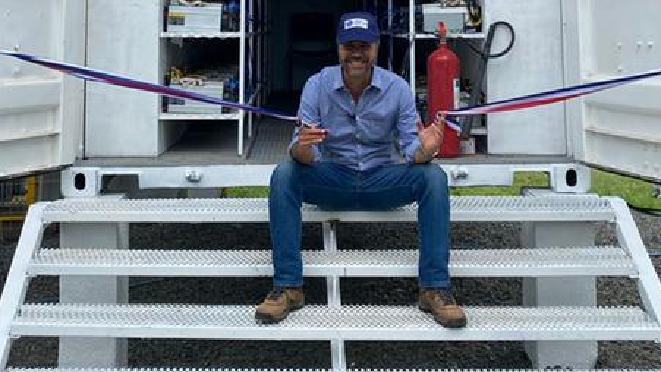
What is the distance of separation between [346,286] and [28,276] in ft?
8.12

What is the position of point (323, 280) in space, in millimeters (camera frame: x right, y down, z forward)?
(-56, 689, 4952)

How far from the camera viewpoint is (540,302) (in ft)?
11.0

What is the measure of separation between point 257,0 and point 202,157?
2.75m

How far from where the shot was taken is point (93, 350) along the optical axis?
313cm

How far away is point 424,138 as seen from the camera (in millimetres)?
2856

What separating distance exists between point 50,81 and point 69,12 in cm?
36

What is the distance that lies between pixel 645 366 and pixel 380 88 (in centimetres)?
212

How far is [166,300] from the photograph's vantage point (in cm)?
455

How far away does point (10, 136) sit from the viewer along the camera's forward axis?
10.1 ft

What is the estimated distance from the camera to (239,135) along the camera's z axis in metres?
3.67

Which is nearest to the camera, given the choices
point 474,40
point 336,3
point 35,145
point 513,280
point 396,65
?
point 35,145

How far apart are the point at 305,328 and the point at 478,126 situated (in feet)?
5.92

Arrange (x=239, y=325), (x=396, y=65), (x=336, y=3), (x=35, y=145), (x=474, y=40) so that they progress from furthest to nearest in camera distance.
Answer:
(x=336, y=3) → (x=396, y=65) → (x=474, y=40) → (x=35, y=145) → (x=239, y=325)

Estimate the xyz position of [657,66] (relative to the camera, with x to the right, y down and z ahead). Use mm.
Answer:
(1485, -545, 3053)

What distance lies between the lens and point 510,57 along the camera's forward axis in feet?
11.9

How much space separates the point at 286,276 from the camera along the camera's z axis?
2.76 meters

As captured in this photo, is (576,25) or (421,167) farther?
(576,25)

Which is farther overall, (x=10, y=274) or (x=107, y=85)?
(x=107, y=85)

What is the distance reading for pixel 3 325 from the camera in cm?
265

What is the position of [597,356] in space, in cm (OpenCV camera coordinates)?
(139, 89, 358)

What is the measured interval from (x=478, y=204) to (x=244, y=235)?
3717mm

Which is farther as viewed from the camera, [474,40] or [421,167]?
[474,40]
